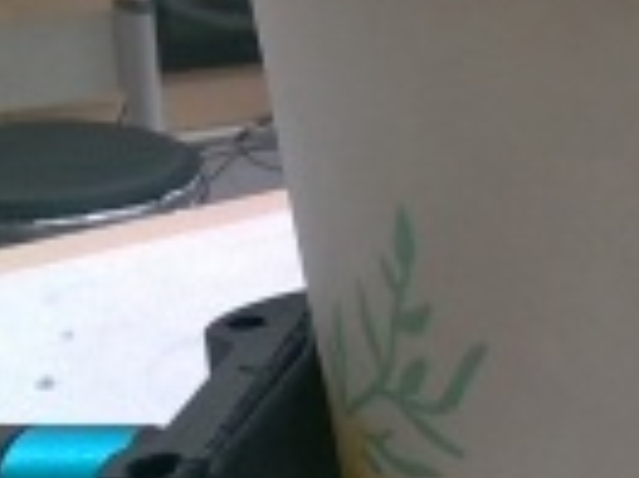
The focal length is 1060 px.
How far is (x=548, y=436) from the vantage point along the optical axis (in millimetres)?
67

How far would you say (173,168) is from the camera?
1.241 meters

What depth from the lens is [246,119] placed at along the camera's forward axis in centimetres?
294.2

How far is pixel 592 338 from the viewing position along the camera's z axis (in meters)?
0.064

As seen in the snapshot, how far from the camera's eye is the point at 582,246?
0.062 metres

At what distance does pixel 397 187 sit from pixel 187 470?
2.3 cm

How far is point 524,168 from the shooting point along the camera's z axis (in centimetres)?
6.2

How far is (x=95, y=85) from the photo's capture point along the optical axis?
6.808ft

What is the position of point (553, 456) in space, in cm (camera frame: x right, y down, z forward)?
(1.5, 1.4, 6.8)

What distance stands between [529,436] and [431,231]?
15 mm

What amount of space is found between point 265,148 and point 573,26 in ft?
8.823

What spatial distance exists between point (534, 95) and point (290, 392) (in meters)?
0.035

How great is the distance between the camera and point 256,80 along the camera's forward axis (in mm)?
2930

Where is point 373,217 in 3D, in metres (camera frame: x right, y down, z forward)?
(0.004, -0.001, 0.071)

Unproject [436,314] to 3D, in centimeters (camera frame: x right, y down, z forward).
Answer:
(0.8, 0.5, 7.0)

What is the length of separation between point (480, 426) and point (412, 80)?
2.3cm

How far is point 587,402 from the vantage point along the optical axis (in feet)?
0.214
